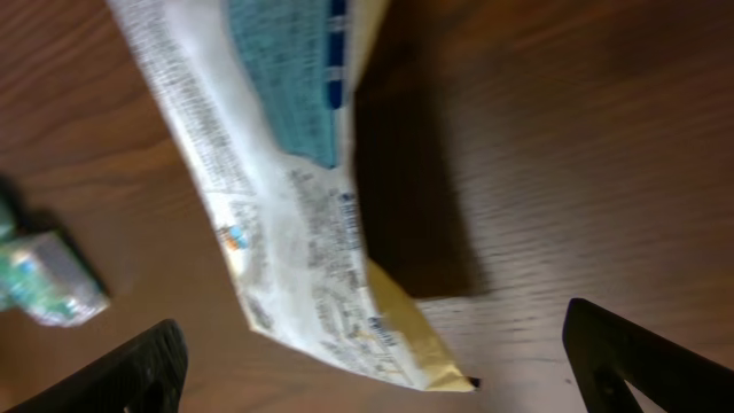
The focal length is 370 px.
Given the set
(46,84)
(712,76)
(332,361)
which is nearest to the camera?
(712,76)

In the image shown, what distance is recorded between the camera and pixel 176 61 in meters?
0.12

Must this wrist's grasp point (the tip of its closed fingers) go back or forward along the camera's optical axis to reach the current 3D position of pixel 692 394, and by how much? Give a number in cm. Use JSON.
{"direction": "back", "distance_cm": 3.6}

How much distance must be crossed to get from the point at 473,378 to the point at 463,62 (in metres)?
0.18

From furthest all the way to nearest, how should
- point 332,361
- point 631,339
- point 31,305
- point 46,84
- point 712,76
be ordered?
point 31,305 → point 46,84 → point 332,361 → point 712,76 → point 631,339

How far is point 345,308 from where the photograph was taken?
126 millimetres

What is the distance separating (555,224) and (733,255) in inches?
2.67

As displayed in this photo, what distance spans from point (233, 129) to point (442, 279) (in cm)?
12.9

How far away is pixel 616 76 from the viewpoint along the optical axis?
0.13m

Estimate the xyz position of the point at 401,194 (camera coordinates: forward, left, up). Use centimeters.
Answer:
(18.2, -1.9, 0.5)

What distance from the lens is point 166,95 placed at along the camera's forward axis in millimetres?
143

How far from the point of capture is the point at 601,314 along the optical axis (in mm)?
81

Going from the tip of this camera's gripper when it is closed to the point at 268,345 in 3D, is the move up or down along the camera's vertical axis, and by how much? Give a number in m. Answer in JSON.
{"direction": "down", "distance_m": 0.068}

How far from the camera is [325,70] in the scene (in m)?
0.09

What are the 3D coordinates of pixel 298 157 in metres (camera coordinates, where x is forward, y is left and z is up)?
(0.108, 0.019, 0.014)

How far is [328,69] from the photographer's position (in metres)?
0.09

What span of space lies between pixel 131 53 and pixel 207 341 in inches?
8.32

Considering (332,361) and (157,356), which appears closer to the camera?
(157,356)

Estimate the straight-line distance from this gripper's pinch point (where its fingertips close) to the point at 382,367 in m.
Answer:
0.06

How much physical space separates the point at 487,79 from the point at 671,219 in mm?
95

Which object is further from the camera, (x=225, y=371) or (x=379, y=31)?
(x=225, y=371)

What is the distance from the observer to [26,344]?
1.288 ft

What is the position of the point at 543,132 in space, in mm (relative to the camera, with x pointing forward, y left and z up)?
(150, -73, 29)

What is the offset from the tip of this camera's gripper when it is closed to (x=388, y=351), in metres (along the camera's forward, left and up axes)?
(0.039, -0.009, -0.018)

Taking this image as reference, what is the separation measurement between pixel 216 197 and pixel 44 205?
0.20m

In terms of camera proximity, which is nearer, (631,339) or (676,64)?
(631,339)

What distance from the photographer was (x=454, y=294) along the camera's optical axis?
0.20m
